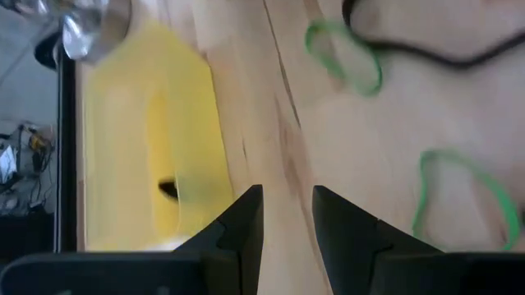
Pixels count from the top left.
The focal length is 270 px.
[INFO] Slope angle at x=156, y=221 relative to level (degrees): 3
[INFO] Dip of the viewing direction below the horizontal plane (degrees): 57
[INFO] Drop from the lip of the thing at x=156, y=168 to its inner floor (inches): 2.5
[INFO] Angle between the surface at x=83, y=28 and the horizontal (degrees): 27
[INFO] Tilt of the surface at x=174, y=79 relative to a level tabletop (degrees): 85
